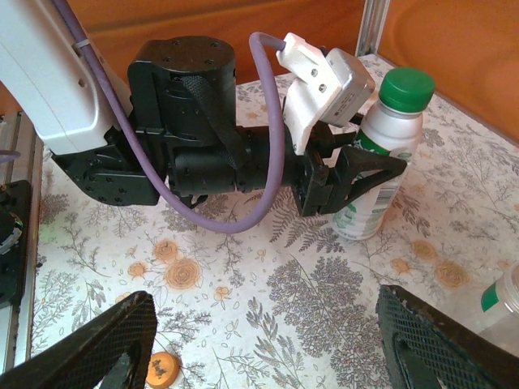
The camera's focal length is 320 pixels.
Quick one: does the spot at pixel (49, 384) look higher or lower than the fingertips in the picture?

In the picture, the spot at pixel (49, 384) appears lower than the fingertips.

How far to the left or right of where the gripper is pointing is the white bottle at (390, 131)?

Should be 10.8 centimetres right.

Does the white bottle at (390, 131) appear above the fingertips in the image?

Yes.

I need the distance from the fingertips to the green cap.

That's about 22.3 centimetres.

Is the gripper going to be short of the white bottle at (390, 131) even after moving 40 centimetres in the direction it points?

no

